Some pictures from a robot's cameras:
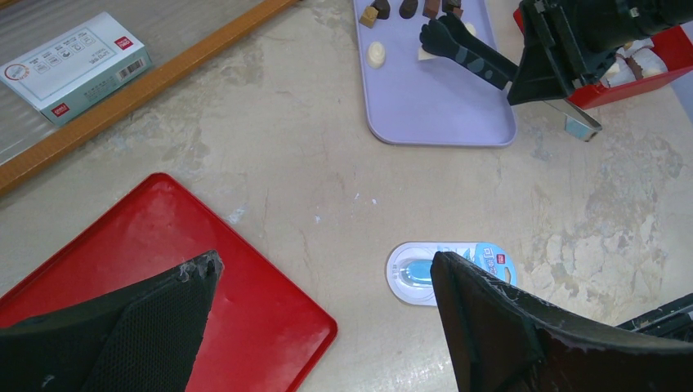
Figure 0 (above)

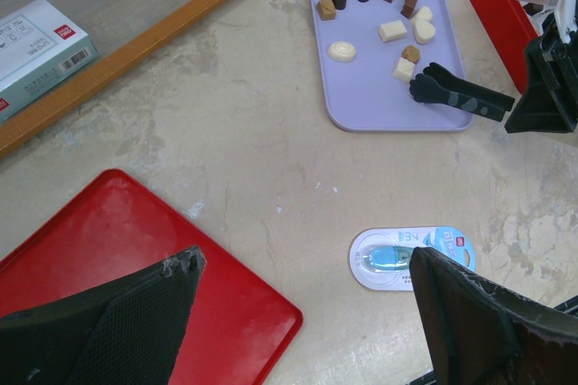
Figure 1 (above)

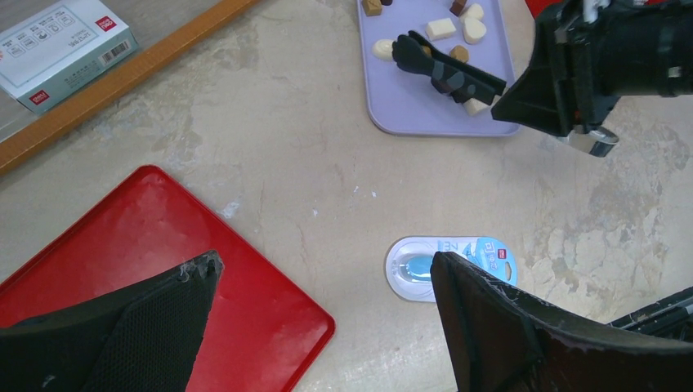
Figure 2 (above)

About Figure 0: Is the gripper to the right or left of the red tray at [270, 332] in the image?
right
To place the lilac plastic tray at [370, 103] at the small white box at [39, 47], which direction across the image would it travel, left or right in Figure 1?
left
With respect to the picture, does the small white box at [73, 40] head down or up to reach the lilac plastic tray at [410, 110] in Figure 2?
down
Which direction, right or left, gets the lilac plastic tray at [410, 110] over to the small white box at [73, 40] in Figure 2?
left
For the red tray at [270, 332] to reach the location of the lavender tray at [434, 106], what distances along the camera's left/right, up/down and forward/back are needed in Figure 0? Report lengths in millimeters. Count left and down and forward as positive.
[-192, -258, +131]
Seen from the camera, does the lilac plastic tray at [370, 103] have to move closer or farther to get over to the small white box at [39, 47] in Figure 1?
closer
